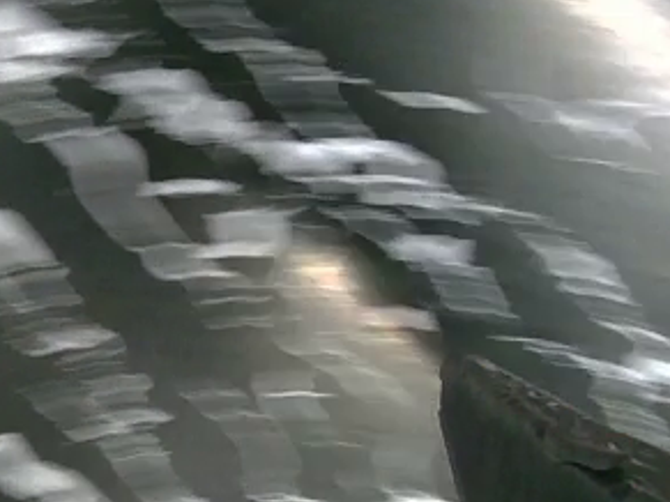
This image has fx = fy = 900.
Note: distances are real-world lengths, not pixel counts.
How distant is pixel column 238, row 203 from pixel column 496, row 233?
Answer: 2.7in
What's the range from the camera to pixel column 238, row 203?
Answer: 9.9in
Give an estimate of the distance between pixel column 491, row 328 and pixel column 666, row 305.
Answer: 1.7in
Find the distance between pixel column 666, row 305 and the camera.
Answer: 9.8in
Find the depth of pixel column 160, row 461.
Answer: 10.7in
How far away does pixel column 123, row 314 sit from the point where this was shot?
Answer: 10.3in
